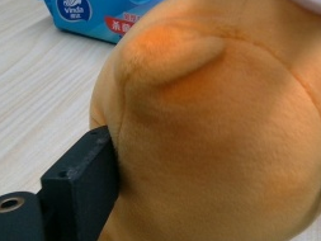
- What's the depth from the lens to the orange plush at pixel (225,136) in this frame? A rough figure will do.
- 0.07 m
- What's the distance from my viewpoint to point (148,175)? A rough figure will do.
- 0.08 m
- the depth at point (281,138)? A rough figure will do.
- 0.07 m
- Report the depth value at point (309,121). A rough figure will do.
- 0.07 m
